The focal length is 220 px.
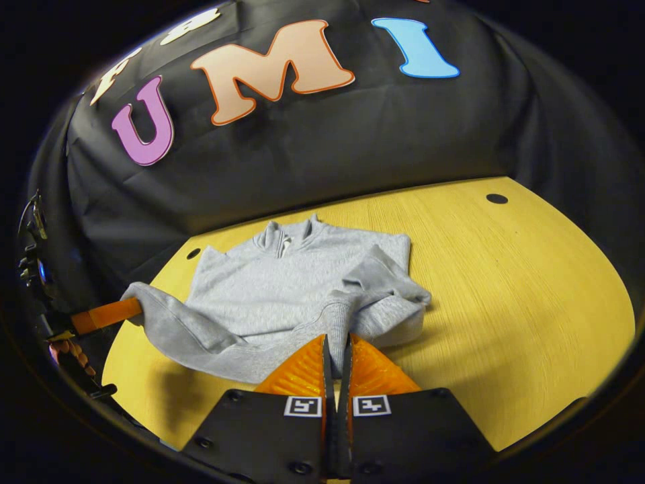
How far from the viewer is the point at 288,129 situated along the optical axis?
0.46 meters

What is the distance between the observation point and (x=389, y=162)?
0.47 meters

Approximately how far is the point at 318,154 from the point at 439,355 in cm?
51.0

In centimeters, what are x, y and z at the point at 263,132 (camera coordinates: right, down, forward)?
(-15.2, -30.9, 46.1)

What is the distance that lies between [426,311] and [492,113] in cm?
59.5

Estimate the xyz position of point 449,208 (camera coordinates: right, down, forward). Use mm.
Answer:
(265, -82, 391)

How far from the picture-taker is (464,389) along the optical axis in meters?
0.13

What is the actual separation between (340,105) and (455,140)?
30.0 cm

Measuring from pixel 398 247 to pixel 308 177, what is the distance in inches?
12.56

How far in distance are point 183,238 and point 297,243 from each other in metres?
0.52

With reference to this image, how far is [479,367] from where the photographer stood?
0.467ft

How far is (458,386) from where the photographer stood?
0.14 metres

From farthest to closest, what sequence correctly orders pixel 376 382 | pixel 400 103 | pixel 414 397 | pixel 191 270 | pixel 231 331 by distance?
pixel 191 270, pixel 400 103, pixel 231 331, pixel 376 382, pixel 414 397

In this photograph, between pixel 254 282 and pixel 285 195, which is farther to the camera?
pixel 285 195

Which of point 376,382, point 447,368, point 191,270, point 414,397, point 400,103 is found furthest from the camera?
point 191,270

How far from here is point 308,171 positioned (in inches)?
20.17

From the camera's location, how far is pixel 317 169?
0.51 m

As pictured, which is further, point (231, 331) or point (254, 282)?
point (254, 282)

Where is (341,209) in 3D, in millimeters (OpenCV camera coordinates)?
(46, -90, 515)

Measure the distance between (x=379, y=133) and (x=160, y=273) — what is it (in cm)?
77.4

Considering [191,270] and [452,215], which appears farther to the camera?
[191,270]

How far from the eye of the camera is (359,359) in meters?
0.10

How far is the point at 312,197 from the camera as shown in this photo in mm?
553
